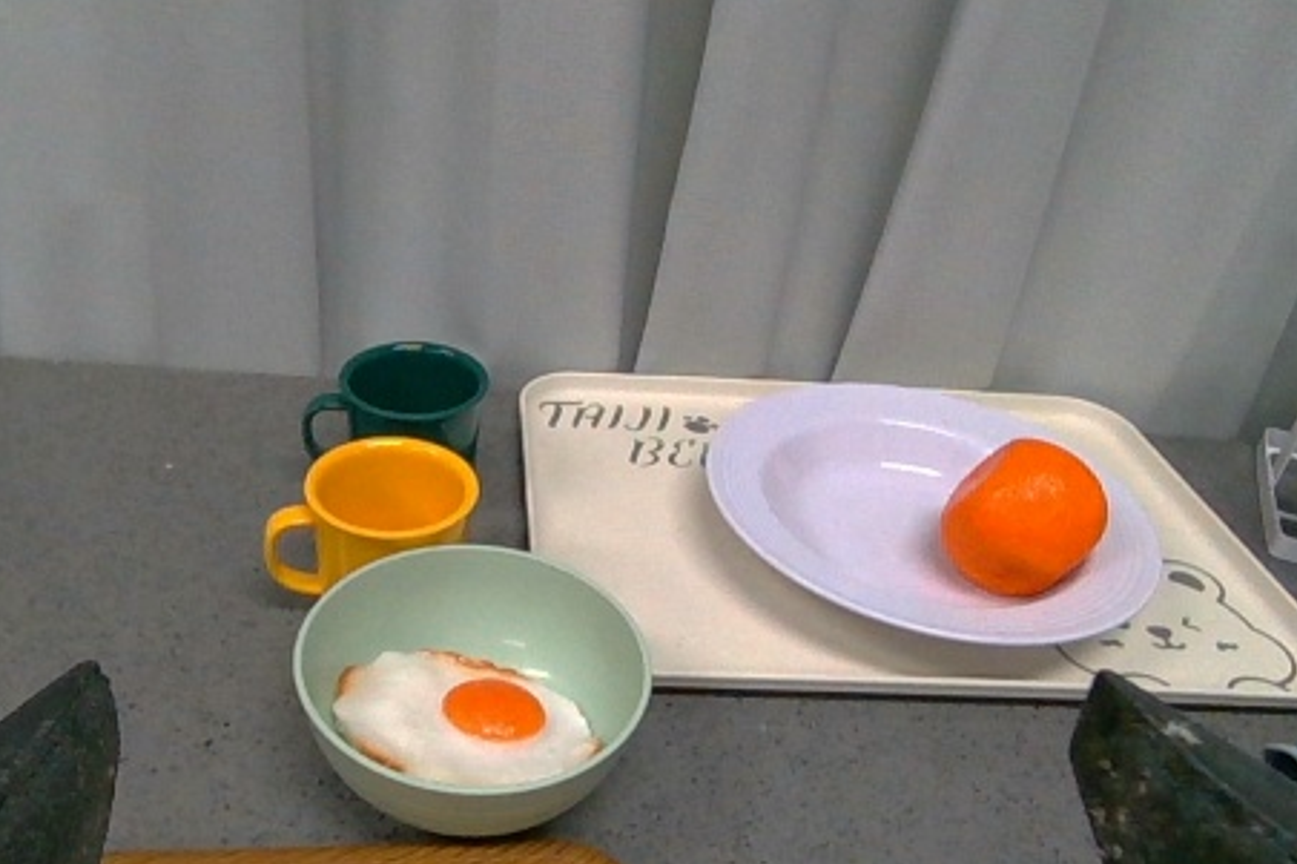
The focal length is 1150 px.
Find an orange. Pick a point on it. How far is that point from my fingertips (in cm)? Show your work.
Where the fingertips would meet: pixel (596, 704), depth ≈ 10.2 cm
Orange: pixel (1028, 515), depth ≈ 53.3 cm
Forward = object depth − fingertip depth = 53.3 − 10.2 = 43.1 cm
Right of the fingertips ≈ 24.6 cm
Down from the fingertips ≈ -1.0 cm
Straight-line distance = √(forward² + right² + down²) = √(43.1² + 24.6² + (-1.0)²) = 49.6 cm
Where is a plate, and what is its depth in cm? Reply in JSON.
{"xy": [836, 477], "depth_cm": 65.9}
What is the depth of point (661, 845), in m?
0.433
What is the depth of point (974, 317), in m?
0.687
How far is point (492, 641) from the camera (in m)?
0.489
